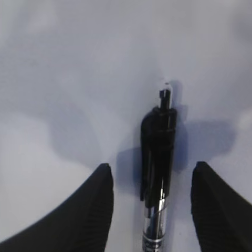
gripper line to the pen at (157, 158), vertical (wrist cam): up 0.007 m
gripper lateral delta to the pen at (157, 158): right 0.003 m
